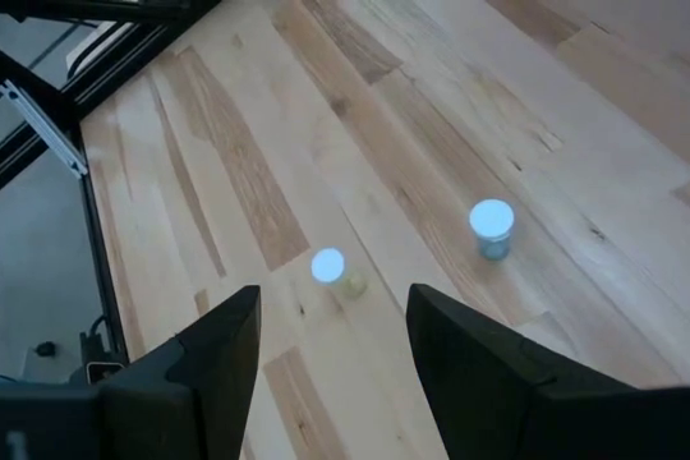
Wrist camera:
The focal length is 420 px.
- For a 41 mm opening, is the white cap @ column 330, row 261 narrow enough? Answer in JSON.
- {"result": true}
